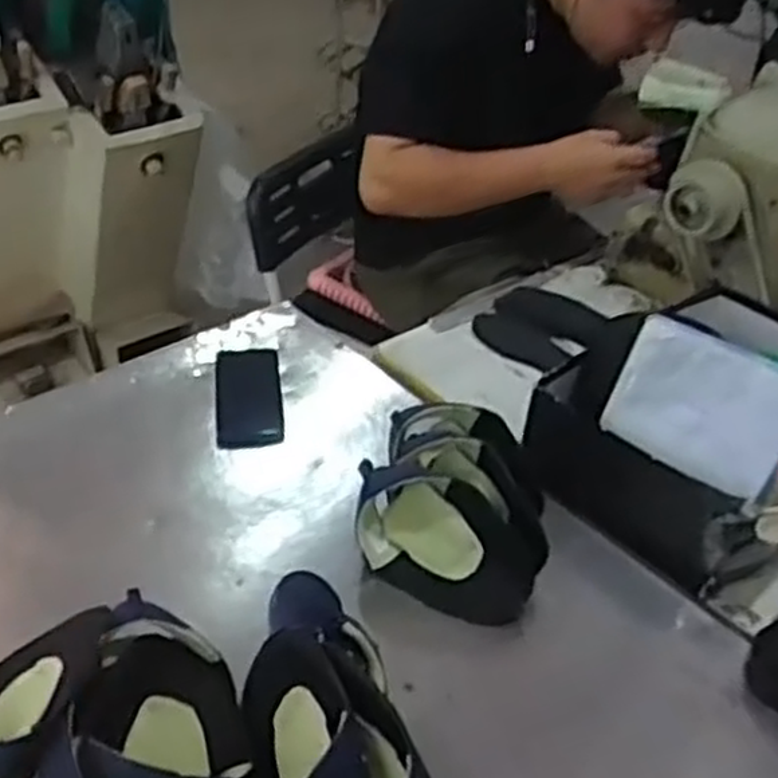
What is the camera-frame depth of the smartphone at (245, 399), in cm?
115.6
